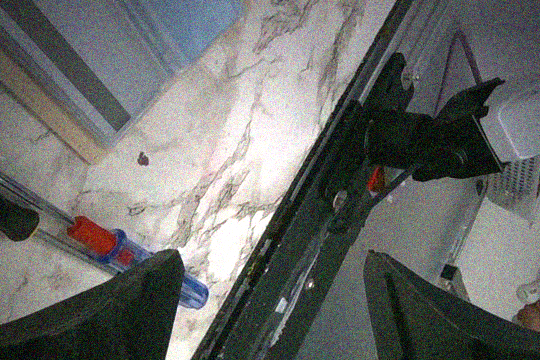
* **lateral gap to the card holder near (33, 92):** left: 12.3 cm
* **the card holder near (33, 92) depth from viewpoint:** 19.9 cm
